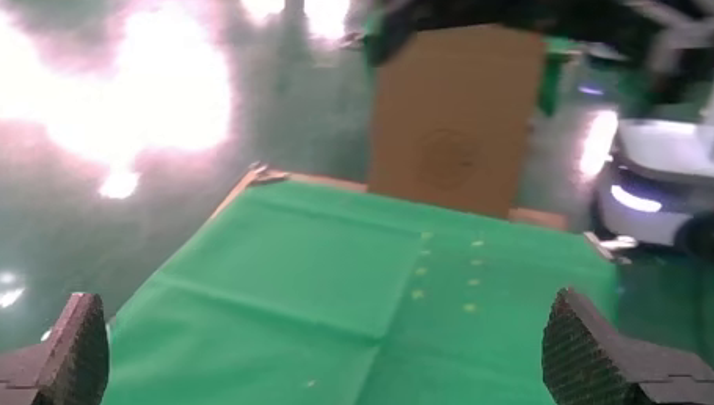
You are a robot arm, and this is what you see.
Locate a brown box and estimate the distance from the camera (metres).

column 455, row 120, 1.9 meters

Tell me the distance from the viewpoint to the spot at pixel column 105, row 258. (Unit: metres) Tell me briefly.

Roughly 2.3 meters from the viewpoint.

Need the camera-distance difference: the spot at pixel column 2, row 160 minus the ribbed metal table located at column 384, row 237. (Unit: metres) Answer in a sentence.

I can't see the ribbed metal table here.

